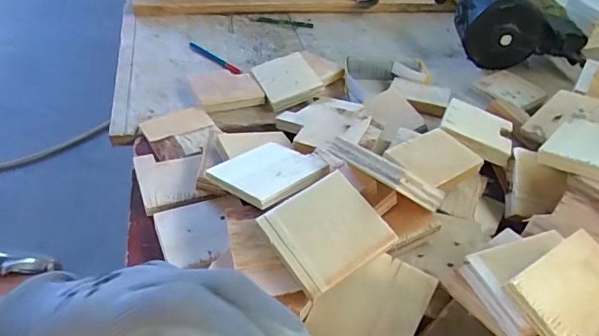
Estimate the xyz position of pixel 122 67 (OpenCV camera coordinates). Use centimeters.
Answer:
(-27.1, -15.5, 70.0)

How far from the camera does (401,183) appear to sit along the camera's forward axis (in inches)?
15.41

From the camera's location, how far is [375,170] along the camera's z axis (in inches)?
16.19

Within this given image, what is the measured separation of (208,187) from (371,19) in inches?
22.46

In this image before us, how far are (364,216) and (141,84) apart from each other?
428 millimetres

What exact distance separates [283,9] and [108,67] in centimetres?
108.3

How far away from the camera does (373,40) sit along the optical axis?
2.739 feet

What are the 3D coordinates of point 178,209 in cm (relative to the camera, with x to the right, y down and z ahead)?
(-12.5, 4.3, 47.4)

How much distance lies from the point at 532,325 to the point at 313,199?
0.630ft

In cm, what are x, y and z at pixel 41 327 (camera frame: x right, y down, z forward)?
(-12.0, 7.4, 21.3)

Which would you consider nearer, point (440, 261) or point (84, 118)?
point (440, 261)

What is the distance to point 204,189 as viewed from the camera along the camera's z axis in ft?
1.63

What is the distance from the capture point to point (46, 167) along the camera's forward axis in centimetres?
146.7

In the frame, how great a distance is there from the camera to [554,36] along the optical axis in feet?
2.49

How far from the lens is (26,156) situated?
1478mm

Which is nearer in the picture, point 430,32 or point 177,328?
point 177,328

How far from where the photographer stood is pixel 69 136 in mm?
1507

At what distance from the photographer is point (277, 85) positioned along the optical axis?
66.7 cm

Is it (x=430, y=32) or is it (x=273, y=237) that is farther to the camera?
(x=430, y=32)

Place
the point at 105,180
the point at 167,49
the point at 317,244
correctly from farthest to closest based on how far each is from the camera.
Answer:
the point at 105,180 > the point at 167,49 > the point at 317,244

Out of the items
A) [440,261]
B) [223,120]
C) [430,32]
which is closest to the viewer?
[440,261]

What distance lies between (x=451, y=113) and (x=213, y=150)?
11.94 inches

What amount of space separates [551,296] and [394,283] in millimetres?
119
